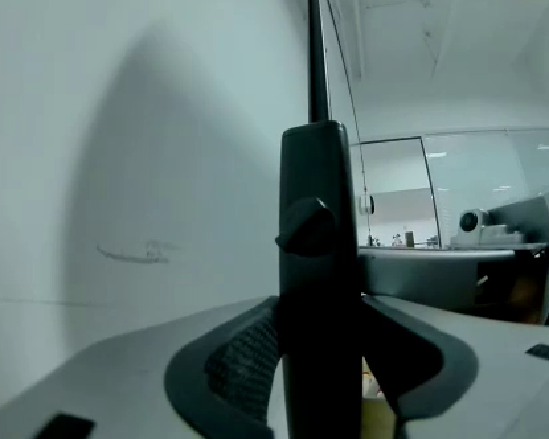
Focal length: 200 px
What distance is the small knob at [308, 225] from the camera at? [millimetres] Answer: It's roughly 86 millimetres from the lens.
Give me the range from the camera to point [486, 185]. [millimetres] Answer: Maybe 1440 millimetres.
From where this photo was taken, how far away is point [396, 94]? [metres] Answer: Point [396, 94] sits about 1.769 metres away.
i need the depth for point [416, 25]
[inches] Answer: It's roughly 45.3 inches from the lens.
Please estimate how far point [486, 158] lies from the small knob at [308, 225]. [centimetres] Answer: Best guess: 279.1 centimetres.
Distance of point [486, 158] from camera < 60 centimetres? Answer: No
